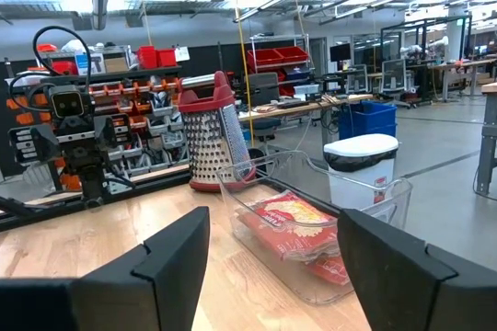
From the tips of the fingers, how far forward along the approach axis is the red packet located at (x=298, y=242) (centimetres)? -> 21.9 centimetres
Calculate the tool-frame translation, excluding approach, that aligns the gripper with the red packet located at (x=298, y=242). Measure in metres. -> 0.057 metres right and 0.162 metres down
